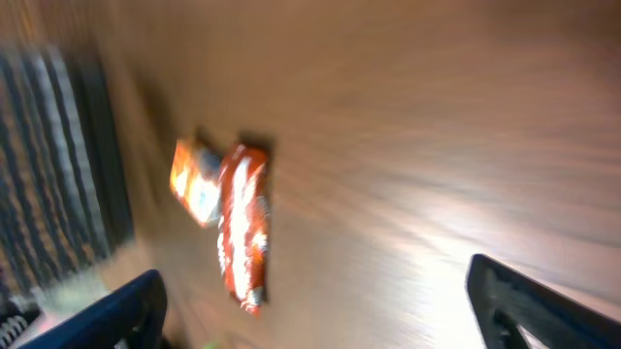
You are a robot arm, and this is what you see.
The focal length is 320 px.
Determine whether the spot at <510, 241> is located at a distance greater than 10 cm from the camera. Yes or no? yes
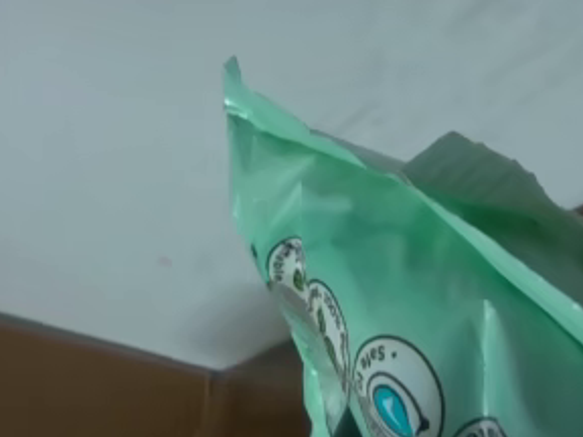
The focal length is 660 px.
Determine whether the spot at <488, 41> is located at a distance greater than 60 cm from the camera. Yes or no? no
